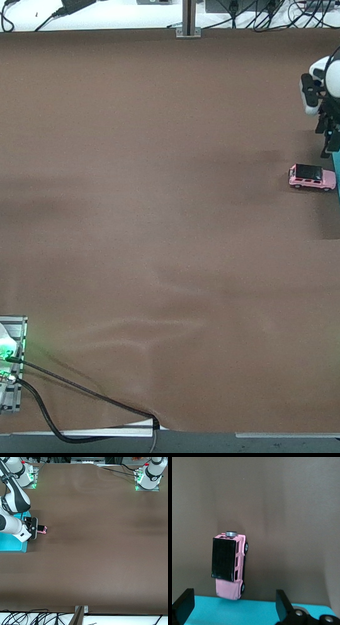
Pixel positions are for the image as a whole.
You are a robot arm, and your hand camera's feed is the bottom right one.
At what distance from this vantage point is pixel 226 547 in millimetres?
213

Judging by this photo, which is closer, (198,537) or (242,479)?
(242,479)

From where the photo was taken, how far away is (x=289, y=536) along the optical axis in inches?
9.35

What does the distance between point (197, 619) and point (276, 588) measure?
0.450 feet

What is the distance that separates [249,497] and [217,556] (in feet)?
0.38

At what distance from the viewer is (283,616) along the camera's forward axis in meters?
0.12

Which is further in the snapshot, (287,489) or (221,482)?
(221,482)

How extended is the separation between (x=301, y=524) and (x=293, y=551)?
0.05 meters

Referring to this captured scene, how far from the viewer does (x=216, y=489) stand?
256 mm

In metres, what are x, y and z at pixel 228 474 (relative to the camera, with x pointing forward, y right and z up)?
(0.249, -0.050, 0.121)

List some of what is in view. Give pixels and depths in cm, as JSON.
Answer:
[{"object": "jeep", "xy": [230, 564], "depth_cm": 21.3}]

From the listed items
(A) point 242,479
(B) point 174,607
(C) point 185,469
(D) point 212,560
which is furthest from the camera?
(C) point 185,469

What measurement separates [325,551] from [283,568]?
7.1 centimetres

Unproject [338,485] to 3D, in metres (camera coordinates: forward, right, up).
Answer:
(0.216, 0.123, 0.083)

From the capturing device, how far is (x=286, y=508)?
0.23 m

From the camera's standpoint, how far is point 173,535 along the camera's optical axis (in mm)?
286

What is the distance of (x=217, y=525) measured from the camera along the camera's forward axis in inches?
10.33

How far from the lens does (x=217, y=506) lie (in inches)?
10.20
